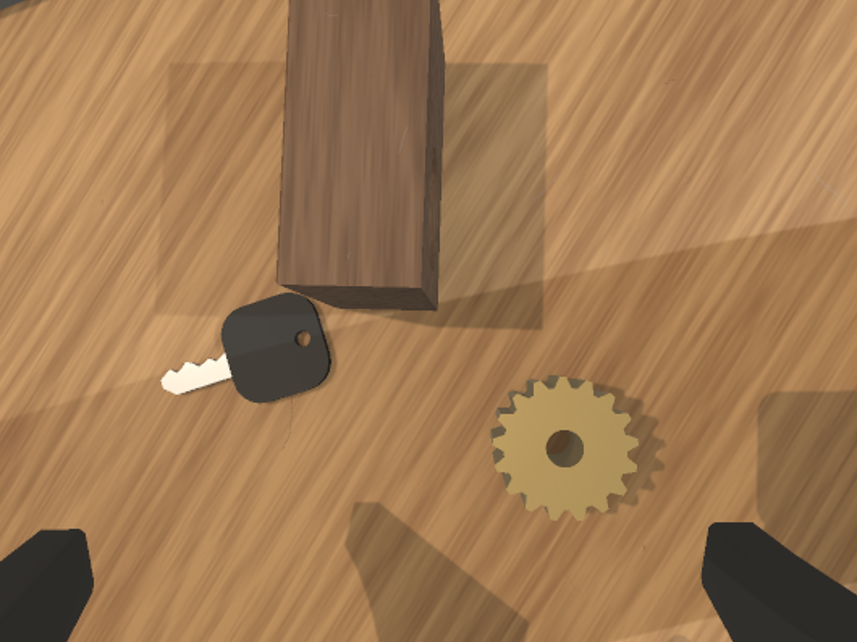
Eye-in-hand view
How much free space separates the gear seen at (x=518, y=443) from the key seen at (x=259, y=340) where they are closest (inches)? Approx. 1.7 inches.
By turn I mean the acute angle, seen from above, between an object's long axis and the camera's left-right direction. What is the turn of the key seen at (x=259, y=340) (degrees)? Approx. 18 degrees.
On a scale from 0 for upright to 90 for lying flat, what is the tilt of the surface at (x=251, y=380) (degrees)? Approx. 90 degrees.
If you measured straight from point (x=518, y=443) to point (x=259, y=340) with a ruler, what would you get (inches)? Approx. 2.7 inches.
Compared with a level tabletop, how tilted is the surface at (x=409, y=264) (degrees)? Approx. 0 degrees.
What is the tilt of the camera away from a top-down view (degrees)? Approx. 5 degrees.
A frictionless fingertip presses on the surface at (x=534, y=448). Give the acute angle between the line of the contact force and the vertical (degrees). Approx. 0 degrees.
